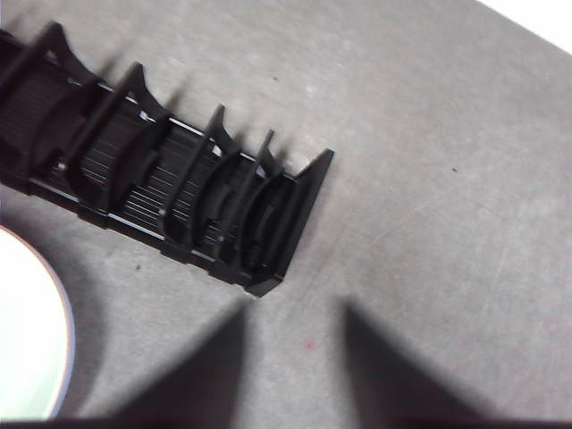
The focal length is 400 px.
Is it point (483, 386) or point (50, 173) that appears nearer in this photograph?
point (50, 173)

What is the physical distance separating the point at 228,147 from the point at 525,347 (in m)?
0.35

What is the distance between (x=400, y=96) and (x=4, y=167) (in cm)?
39.6

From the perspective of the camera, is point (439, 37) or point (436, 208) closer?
point (436, 208)

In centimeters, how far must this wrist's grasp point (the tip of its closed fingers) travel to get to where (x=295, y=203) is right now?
20.6

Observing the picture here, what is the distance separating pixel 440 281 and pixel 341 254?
0.352ft

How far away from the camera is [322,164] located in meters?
0.32

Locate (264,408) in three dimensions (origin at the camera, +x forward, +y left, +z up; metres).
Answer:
(0.321, 0.022, -0.156)

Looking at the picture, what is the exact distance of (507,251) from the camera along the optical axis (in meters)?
0.44

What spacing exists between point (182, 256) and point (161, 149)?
99 mm

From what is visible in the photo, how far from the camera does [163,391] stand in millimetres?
77

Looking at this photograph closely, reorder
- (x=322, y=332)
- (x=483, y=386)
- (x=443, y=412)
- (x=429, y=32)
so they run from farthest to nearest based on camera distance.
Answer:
(x=429, y=32) > (x=483, y=386) > (x=322, y=332) > (x=443, y=412)

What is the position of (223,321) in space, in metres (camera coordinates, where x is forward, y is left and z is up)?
(0.335, 0.057, -0.090)

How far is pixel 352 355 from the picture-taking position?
0.278 ft

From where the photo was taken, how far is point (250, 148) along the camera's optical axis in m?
0.39

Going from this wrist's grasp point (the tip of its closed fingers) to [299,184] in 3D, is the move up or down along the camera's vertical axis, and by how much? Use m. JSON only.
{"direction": "up", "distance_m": 0.054}

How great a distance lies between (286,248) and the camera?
11.33 inches

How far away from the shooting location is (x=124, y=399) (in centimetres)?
29.7

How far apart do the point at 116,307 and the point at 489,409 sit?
34.3 cm

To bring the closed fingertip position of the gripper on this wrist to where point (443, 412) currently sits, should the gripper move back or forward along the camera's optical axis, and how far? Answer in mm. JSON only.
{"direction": "back", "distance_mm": 56}

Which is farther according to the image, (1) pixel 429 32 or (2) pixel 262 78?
(1) pixel 429 32

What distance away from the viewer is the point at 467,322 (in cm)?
40.0

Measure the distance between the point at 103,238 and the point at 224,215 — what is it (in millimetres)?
99

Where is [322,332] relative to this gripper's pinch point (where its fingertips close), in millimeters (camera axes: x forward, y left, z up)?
(232, -25, -75)

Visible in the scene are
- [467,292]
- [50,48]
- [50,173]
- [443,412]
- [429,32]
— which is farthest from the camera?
[429,32]

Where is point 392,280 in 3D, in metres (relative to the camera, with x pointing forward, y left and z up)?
(0.392, -0.097, -0.065)

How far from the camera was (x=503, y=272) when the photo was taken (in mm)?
432
